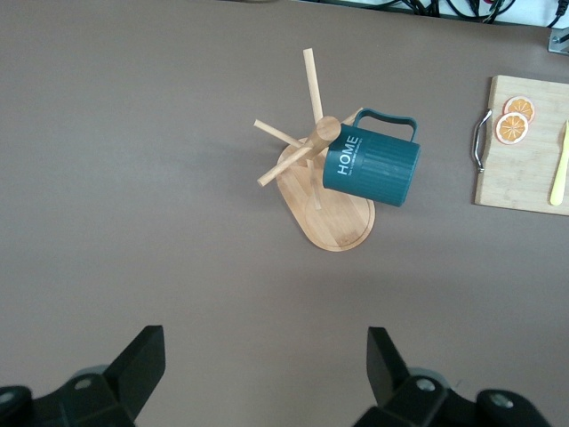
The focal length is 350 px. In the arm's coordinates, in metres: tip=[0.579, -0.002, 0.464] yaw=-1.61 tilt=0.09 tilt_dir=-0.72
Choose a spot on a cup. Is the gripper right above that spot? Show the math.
Cup: pixel (368, 165)
Going straight down, the gripper lands at: (268, 246)
Offset right in the image: about 0.116 m
Offset up in the image: about 0.115 m
Image right, in the arm's axes = (cos(yaw), sin(yaw)) = (cos(-1.61), sin(-1.61)) = (-0.039, -0.999)
Image up, in the arm's axes = (-sin(yaw), cos(yaw)) = (0.999, -0.039)
Move = offset right * image right + offset up * image up = 0.116 * (-0.039, -0.999) + 0.115 * (0.999, -0.039) = (0.110, -0.120) m
Goal = tip + move = (0.579, -0.002) + (0.110, -0.120) = (0.689, -0.122) m
Length of the move = sqrt(0.110^2 + (-0.120)^2) = 0.163 m
Lined up (within 0.02 m)? 0.163 >= 0.02, so no
